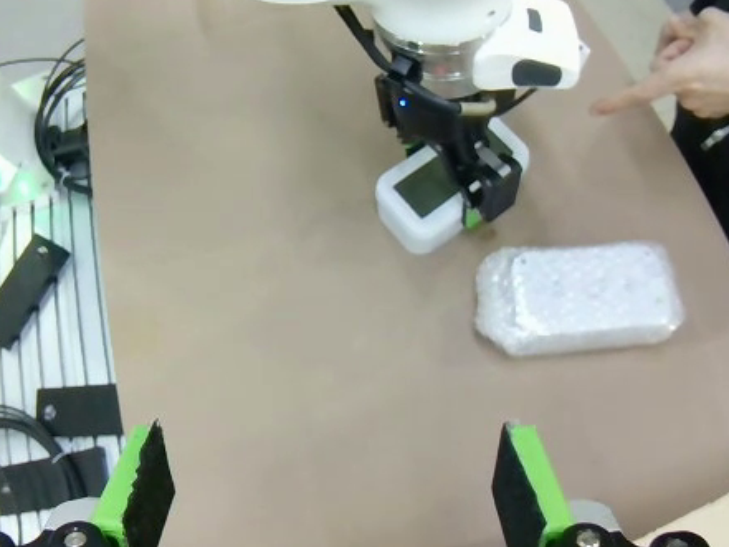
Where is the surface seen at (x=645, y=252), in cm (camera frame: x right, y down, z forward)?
(23.8, -1.7, 47.1)

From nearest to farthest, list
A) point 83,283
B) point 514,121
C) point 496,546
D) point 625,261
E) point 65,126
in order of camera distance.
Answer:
point 496,546
point 625,261
point 514,121
point 83,283
point 65,126

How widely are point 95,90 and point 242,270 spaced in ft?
1.006

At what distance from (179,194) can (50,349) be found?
0.280m

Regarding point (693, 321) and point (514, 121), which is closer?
point (693, 321)

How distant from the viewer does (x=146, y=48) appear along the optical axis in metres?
0.646

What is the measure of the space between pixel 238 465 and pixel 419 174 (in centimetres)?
28.7

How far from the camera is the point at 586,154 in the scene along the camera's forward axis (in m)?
0.567

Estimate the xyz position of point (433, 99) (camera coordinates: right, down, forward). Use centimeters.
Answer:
(4.4, -10.7, 36.0)

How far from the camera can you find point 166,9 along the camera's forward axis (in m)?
0.670

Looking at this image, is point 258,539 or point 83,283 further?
point 83,283

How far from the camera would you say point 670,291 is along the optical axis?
459mm

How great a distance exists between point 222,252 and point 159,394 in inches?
5.59

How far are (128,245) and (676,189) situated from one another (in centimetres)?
54.8

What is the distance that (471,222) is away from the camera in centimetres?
49.4

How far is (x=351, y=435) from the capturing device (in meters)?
0.474

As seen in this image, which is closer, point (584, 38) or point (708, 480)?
point (708, 480)

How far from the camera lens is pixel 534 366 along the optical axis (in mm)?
490

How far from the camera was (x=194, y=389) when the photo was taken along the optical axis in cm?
49.2

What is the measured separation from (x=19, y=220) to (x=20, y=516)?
40.0cm

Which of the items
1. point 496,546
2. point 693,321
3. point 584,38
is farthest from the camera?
point 584,38

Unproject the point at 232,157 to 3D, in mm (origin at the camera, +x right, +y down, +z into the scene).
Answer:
(-130, -115, 579)

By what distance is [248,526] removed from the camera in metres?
0.446
